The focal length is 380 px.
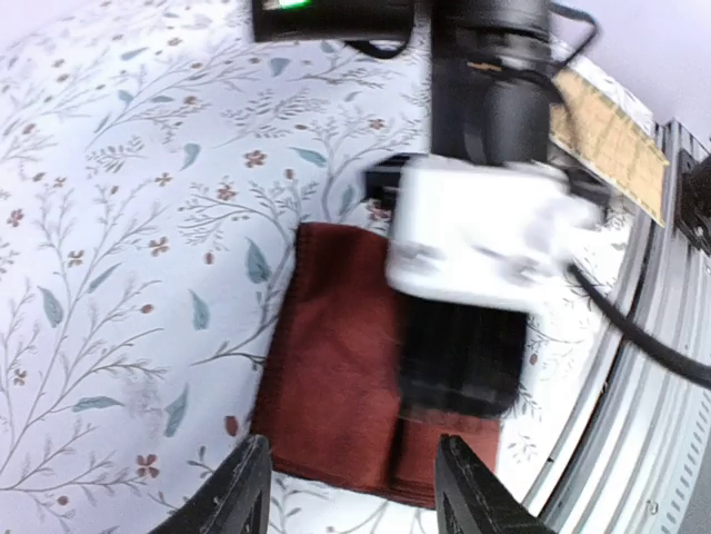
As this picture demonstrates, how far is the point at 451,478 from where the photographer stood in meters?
0.076

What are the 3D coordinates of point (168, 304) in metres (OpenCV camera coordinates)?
(-0.108, 0.025, 0.205)

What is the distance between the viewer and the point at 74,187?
0.229 meters

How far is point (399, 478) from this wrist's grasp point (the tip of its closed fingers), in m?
0.078

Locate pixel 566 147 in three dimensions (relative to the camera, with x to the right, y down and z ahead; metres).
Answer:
(0.183, -0.098, 0.279)

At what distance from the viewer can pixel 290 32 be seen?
0.367 ft

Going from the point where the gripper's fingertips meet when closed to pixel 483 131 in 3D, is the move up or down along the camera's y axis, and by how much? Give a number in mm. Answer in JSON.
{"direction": "up", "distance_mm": 99}

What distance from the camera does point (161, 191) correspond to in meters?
0.238

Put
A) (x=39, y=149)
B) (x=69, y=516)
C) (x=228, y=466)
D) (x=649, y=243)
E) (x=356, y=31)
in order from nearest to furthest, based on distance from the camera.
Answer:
1. (x=228, y=466)
2. (x=356, y=31)
3. (x=69, y=516)
4. (x=39, y=149)
5. (x=649, y=243)

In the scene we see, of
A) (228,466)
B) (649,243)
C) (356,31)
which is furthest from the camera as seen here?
(649,243)

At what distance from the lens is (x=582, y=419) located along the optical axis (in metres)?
0.227

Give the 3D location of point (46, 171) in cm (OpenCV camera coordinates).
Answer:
(-24.6, -7.2, 23.0)

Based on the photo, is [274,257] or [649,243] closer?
[274,257]

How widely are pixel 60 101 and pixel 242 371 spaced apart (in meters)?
0.313

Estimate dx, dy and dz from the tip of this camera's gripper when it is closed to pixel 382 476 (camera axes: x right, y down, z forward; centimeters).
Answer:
(1.4, 4.6, 6.0)

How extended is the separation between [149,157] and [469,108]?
23.1cm

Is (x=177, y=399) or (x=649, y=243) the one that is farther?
(x=649, y=243)

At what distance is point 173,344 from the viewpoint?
0.195 metres

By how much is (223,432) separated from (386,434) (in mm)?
85

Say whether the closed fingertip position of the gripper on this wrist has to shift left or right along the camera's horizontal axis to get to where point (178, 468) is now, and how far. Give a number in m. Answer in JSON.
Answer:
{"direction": "left", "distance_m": 0.092}

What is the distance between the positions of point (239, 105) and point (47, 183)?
6.75 inches

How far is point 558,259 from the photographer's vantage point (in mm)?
78

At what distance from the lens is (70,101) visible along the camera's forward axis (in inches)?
10.49

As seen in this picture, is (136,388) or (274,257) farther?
(274,257)

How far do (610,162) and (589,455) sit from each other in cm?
28.0

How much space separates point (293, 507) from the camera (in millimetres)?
166

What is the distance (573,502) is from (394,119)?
12.62 inches
